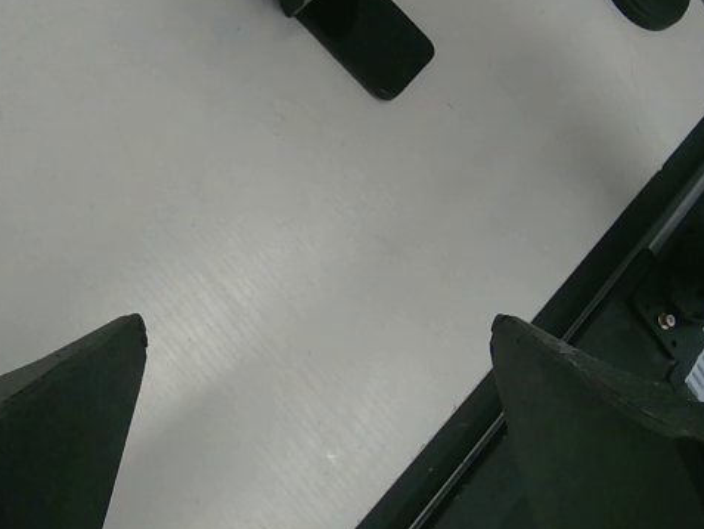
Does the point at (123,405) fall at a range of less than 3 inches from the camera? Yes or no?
no

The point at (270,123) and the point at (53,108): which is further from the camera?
point at (270,123)

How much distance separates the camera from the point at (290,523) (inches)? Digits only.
13.5

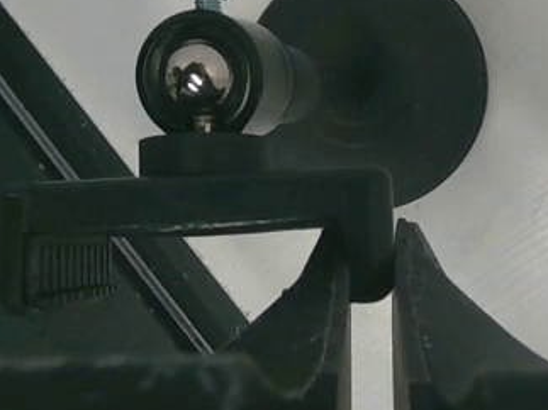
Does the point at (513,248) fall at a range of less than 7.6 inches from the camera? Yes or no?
no

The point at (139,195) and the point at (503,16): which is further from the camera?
point at (503,16)

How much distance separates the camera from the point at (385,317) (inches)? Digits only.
12.4

